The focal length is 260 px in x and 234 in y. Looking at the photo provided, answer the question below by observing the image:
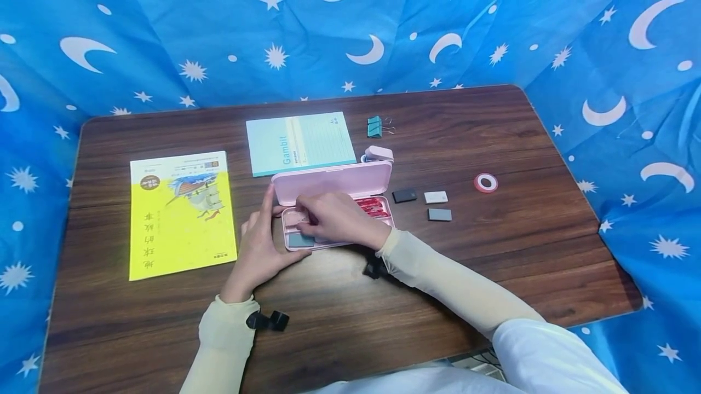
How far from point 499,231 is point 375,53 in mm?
448

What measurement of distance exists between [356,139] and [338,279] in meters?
0.320

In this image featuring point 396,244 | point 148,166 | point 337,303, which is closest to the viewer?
point 396,244

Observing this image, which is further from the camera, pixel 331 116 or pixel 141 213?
pixel 331 116

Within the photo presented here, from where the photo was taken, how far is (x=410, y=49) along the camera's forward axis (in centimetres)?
50.8

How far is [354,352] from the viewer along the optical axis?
0.421 m

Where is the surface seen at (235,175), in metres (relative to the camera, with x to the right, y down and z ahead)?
(-0.217, -0.046, 0.513)

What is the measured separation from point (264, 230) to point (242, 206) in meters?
0.114

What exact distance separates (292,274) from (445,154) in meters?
0.418

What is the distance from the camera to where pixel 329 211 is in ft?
1.313

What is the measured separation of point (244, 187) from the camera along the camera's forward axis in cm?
50.8

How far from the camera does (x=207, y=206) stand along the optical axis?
18.93 inches

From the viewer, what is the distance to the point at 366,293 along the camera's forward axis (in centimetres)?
45.6

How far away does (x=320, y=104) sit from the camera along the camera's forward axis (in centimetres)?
60.7

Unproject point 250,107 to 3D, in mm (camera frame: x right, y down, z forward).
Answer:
(-218, -225, 595)

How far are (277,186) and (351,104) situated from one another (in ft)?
1.006

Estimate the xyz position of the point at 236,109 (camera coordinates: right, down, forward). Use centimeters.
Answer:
(-25.1, -22.2, 60.2)

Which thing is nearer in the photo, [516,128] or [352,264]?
[352,264]

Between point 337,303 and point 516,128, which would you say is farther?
point 516,128

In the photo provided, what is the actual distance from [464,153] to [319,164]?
12.63 inches

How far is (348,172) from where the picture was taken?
0.452m

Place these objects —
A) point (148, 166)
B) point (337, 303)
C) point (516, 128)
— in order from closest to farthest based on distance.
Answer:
1. point (337, 303)
2. point (148, 166)
3. point (516, 128)

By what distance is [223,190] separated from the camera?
0.493 meters
